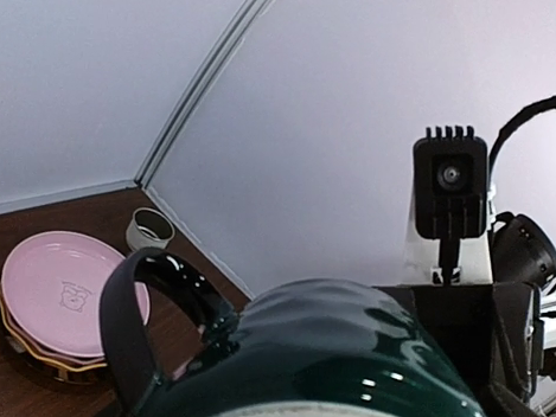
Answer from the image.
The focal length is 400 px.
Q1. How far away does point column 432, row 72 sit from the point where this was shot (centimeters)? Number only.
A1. 64.9

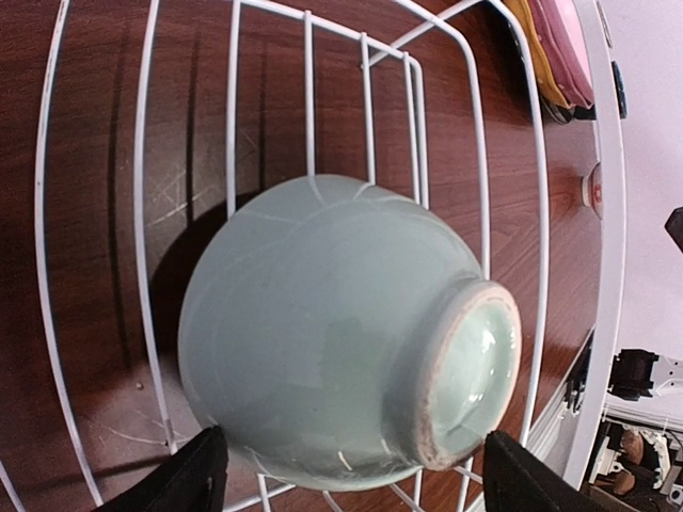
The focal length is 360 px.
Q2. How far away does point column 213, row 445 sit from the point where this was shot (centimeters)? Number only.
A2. 8.6

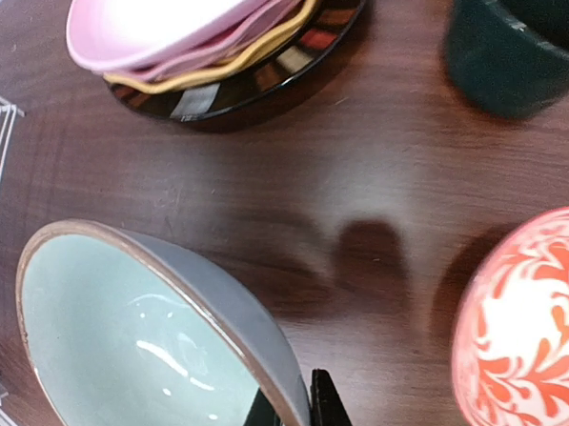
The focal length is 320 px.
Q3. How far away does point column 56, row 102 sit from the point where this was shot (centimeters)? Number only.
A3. 26.6

